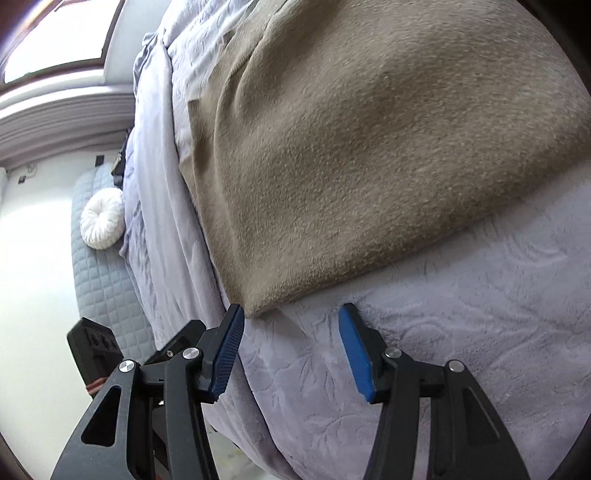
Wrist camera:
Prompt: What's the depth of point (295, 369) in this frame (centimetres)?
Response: Roughly 18.6 cm.

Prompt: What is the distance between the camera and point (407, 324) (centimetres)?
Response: It's roughly 10.2 cm from the lens.

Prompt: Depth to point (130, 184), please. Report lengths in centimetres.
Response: The camera is 92.7 cm from point (130, 184).

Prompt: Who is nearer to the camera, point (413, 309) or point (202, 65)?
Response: It looks like point (413, 309) is nearer.

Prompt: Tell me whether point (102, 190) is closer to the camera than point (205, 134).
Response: No

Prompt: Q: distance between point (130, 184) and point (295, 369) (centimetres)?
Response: It comes to 119.8 cm.

